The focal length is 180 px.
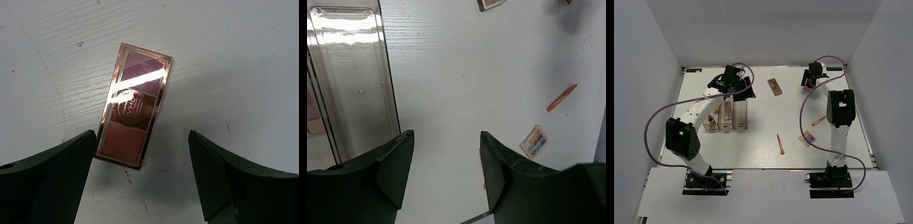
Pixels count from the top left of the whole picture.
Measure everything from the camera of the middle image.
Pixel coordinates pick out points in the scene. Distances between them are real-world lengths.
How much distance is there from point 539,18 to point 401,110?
1.086 ft

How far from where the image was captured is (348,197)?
0.059 m

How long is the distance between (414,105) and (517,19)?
255 mm

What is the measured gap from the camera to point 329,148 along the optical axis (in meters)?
0.266

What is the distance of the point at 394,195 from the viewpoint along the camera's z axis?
104 mm

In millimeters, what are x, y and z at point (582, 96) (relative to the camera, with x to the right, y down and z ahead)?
(364, -48, 510)

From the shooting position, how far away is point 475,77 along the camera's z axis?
1.123 feet

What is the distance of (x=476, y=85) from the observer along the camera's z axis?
1.142ft

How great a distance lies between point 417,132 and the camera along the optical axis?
1.053ft

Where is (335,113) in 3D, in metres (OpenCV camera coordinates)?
(-0.166, -0.001, 0.258)

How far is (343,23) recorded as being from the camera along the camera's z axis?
23.5 cm

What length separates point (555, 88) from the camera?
1.479 feet

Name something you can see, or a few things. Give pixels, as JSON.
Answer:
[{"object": "clear plastic organizer", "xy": [354, 79]}]

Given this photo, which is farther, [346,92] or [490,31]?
[490,31]

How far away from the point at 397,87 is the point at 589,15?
1.580 ft

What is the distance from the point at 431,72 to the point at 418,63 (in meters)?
0.025

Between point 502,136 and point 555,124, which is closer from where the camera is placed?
point 502,136

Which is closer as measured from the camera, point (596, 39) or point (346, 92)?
point (346, 92)
